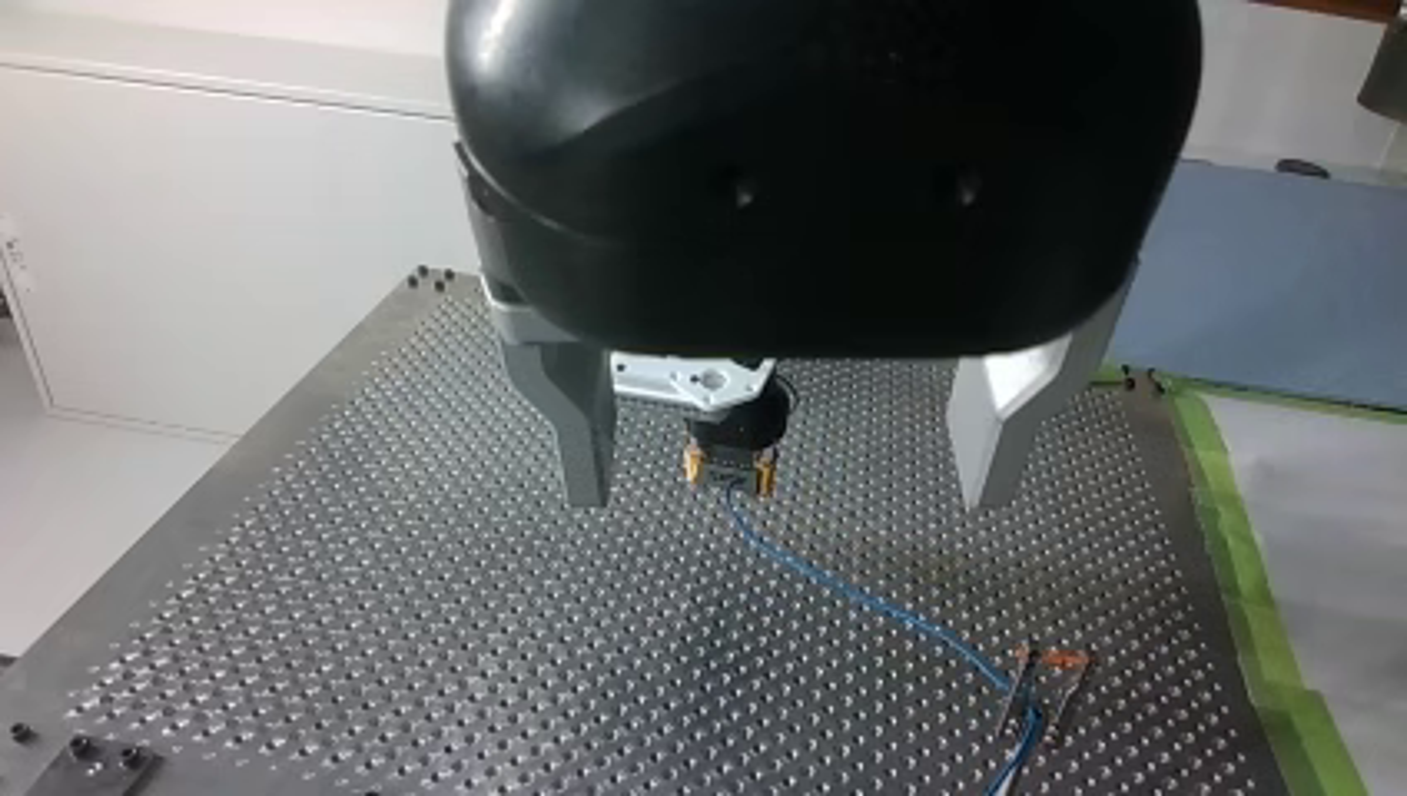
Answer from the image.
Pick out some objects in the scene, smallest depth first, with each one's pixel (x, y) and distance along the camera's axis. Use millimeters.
- white metal bracket: [681, 383], 581 mm
- blue panel: [1282, 283], 1184 mm
- white cabinet: [197, 230], 1711 mm

